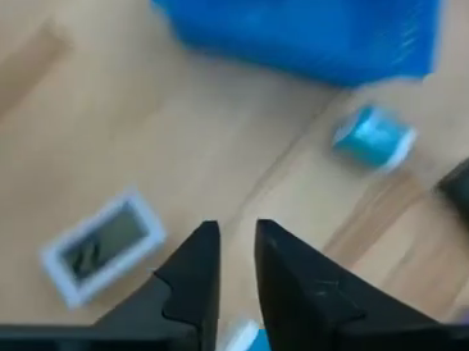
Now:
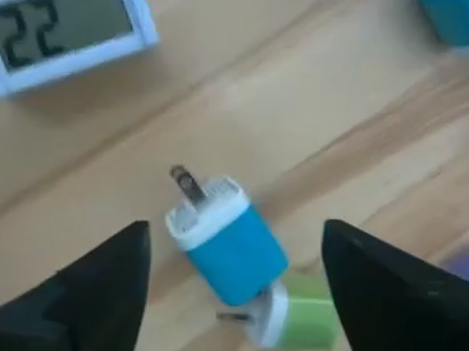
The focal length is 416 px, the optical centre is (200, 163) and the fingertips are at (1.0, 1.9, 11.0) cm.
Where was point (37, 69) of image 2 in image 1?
[95, 278]
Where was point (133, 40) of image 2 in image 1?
[148, 240]
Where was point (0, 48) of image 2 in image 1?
[71, 269]
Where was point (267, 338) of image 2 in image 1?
out of view
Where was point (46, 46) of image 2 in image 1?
[97, 262]
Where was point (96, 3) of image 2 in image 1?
[121, 228]
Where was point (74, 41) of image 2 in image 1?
[114, 253]
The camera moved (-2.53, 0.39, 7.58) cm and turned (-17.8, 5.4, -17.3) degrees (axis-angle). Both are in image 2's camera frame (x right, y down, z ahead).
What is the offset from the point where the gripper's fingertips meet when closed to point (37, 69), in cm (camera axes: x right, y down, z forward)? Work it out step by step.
Match in image 1: (95, 278)
Lens distortion: small
With the camera's turn undone = (95, 278) rotated by (17.8, -5.4, 17.3) degrees = (45, 107)
Shift in y = 107 − 69 = 38 px
Pixels from centre = 107 − 163 = -56 px
Depth = (focal length × move down − pixels from centre × move ahead) ÷ shift = (416 × 0.39 − (-56) × 7.58) ÷ 38 = (162.24 − (-424.48)) ÷ 38 = 586.72 ÷ 38 = 15.4 cm
Right of the camera = (x − centre x) × depth ÷ focal length = (37 − 200) × 15.4 ÷ 416 = -6.0 cm
Down from the camera = (y − centre y) × depth ÷ focal length = (69 − 163) × 15.4 ÷ 416 = -3.5 cm
Offset = (right, down, depth) − fingertips = (-6.0, -3.5, 15.4) − (1.0, 1.9, 11.0) = (-7.0, -5.4, 4.4) cm
Between the fingers? no
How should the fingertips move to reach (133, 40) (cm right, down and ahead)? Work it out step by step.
Match in image 1: (148, 240)
Lens distortion: small
With the camera's turn undone = (148, 240) rotated by (17.8, -5.4, 17.3) degrees = (107, 86)
Shift in y = 86 − 40 = 46 px
Pixels from centre = 86 − 163 = -77 px
Depth = (focal length × move down − pixels from centre × move ahead) ÷ shift = (416 × 0.39 − (-77) × 7.58) ÷ 46 = (162.24 − (-583.66)) ÷ 46 = 745.9 ÷ 46 = 16.2 cm
Right of the camera = (x − centre x) × depth ÷ focal length = (133 − 200) × 16.2 ÷ 416 = -2.6 cm
Down from the camera = (y − centre y) × depth ÷ focal length = (40 − 163) × 16.2 ÷ 416 = -4.8 cm
Offset = (right, down, depth) − fingertips = (-2.6, -4.8, 16.2) − (1.0, 1.9, 11.0) = (-3.6, -6.7, 5.2) cm
Between the fingers? no
